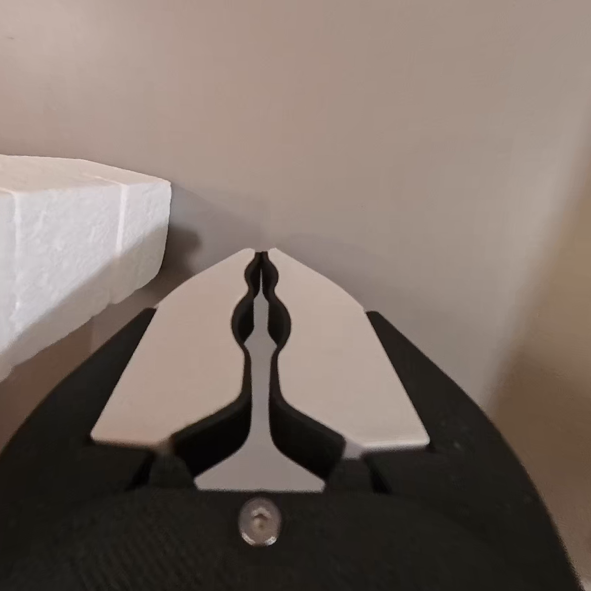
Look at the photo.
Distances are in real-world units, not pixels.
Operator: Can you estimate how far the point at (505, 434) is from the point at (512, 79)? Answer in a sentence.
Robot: The point at (512, 79) and the point at (505, 434) are 168 mm apart.
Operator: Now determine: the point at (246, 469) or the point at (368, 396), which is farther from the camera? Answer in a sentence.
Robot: Depth comparison of the point at (246, 469) and the point at (368, 396): the farther is the point at (246, 469).
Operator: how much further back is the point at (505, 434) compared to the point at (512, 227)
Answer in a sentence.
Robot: Taking the point at (512, 227) as the reference, the point at (505, 434) is farther away by 33 mm.
